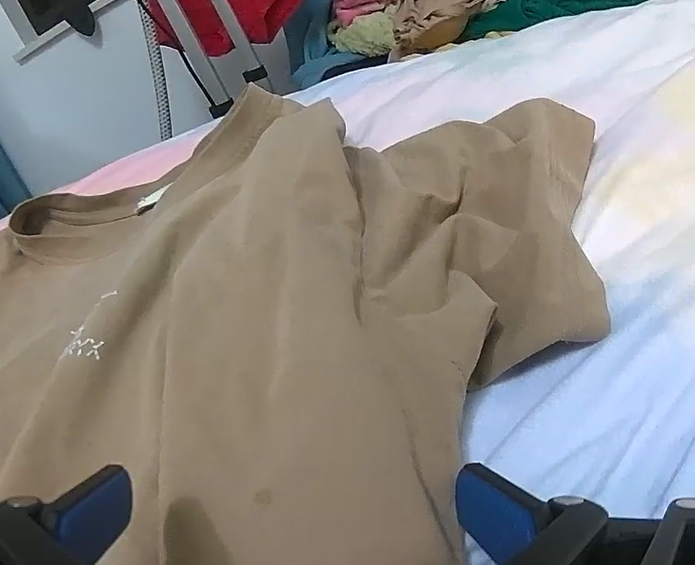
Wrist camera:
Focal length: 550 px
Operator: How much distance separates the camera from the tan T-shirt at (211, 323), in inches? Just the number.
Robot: 9.3
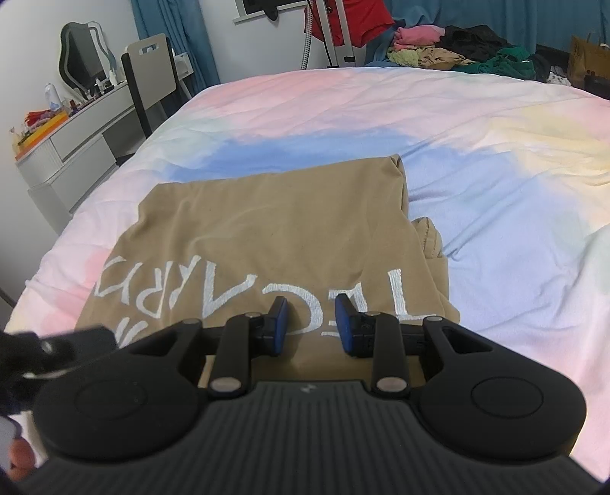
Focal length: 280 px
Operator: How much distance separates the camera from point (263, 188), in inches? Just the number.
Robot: 8.2
